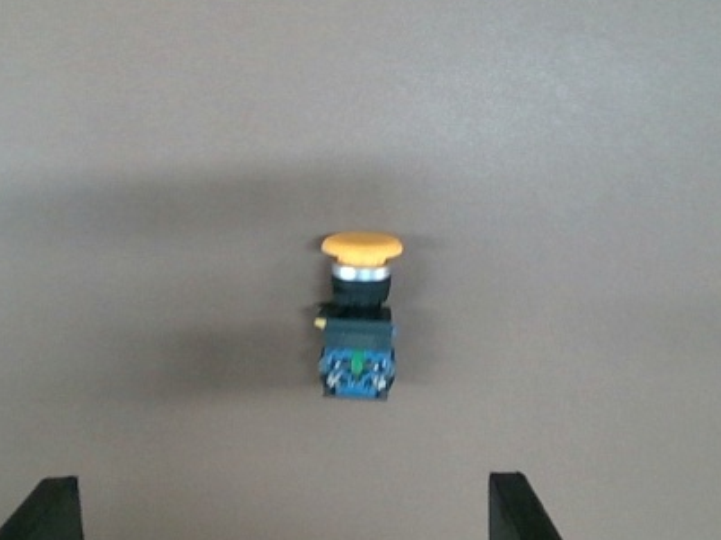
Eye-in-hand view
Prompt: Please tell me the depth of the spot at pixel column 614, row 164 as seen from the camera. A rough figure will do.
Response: 34 cm.

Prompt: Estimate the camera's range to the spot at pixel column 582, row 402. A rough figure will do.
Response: 37 cm.

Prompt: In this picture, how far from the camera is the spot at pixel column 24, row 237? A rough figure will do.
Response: 36 cm.

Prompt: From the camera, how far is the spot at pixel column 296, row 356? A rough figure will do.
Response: 37 cm.

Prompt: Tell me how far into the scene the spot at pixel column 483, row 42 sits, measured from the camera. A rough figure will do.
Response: 34 cm.

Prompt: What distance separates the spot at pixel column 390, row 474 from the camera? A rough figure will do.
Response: 38 cm.

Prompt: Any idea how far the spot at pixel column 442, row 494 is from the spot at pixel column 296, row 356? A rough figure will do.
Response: 11 cm.

